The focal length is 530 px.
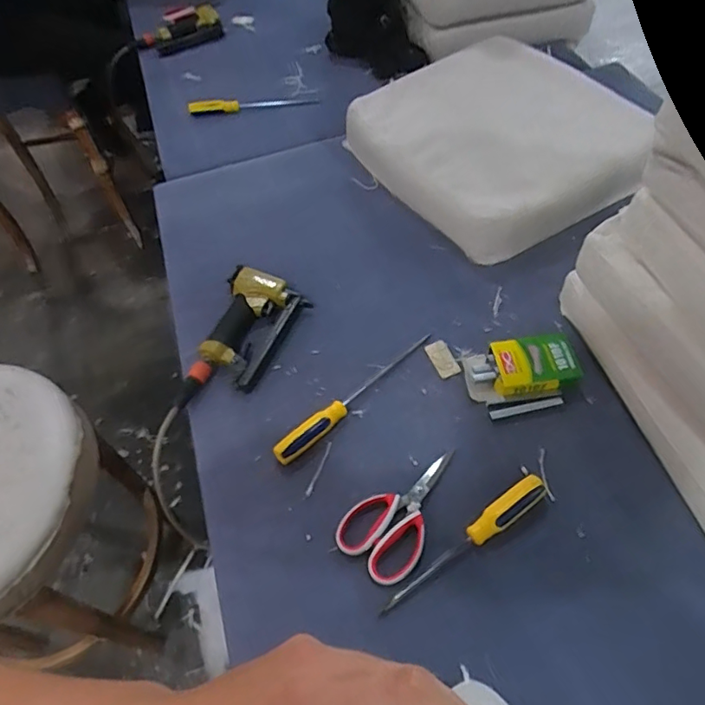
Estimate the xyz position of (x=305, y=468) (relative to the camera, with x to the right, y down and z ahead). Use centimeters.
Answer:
(-6.4, 15.6, 72.0)

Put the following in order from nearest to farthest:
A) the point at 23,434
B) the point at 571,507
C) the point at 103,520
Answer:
1. the point at 571,507
2. the point at 23,434
3. the point at 103,520

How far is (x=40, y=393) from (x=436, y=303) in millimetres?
688

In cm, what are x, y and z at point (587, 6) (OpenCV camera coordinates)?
(58.7, -86.4, 133.4)

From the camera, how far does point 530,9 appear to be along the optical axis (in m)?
1.33

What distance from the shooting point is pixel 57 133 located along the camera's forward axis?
232.7 cm

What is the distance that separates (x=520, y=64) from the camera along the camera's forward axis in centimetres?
109.7

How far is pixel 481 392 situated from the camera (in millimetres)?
766

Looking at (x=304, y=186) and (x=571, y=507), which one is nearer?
(x=571, y=507)

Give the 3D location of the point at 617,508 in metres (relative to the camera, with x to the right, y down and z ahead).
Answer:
(0.332, 0.196, 0.669)

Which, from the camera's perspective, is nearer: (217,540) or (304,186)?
(217,540)

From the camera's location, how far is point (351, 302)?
87.9 centimetres

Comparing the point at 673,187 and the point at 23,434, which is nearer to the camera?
the point at 673,187

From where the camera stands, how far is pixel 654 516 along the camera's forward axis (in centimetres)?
66.2

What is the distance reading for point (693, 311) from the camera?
0.61 m

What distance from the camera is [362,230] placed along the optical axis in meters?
1.01

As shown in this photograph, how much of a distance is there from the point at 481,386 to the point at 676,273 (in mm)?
282

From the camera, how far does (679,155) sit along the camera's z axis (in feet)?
1.87

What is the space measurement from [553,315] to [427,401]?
26.5 centimetres

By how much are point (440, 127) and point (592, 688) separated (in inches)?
35.26

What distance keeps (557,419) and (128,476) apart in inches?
40.15

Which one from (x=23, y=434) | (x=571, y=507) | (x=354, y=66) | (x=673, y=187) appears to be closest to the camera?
(x=673, y=187)

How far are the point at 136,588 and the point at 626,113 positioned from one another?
4.438 ft
